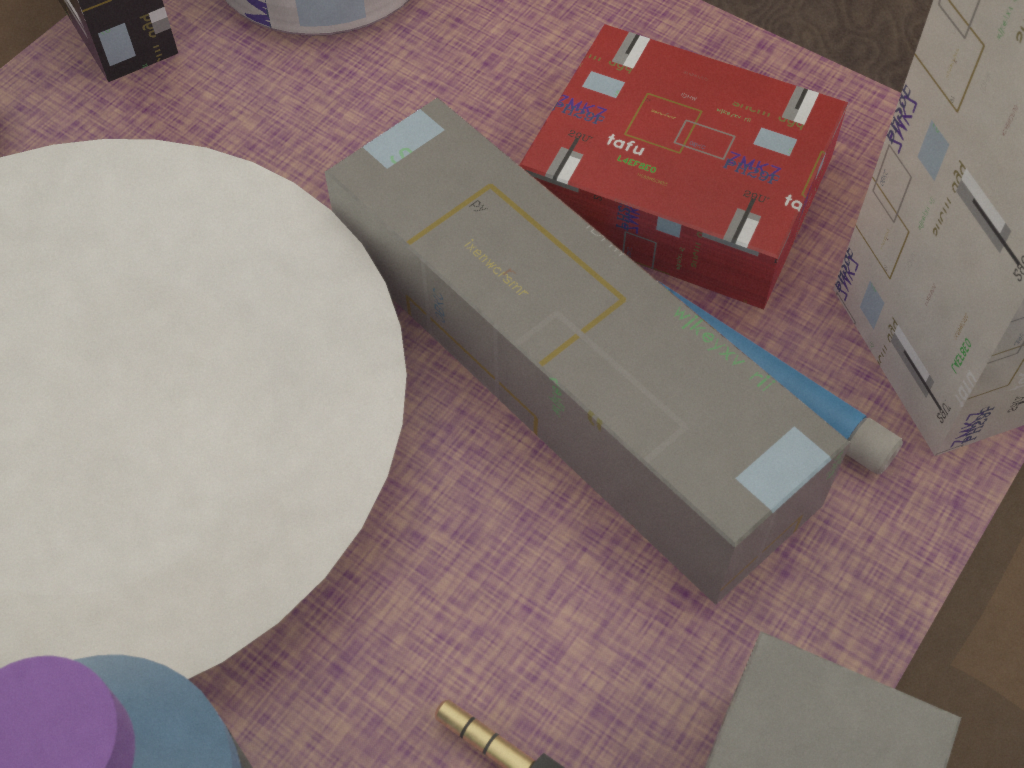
(1) hey which is further back, the spot at pixel (120, 202) or the spot at pixel (146, 697)
Solution: the spot at pixel (120, 202)
(2) Report the depth value at the box near (687, 160). Measure in centimetres. No need to be exact. Say it as you would aloud.
Solution: forty-two centimetres
(3) From where this photo was taken, how far away is the spot at pixel (317, 111)? Measure in centimetres. No need to be exact. Say it as you would aloud.
Solution: forty-seven centimetres
(4) Estimate the distance from the camera to the spot at pixel (63, 762). Measure in centimetres. No need to be exact. Say it as you would aloud.
Solution: twenty-three centimetres
(5) distance from camera to the spot at pixel (175, 463)? Measure in centimetres. No need to be exact. Say it as you would aloud.
Solution: thirty-nine centimetres
(6) How far back from the lens is the spot at pixel (612, 490)? Measure in centimetres. No need to be exact. Say it as you would aloud.
Solution: thirty-eight centimetres
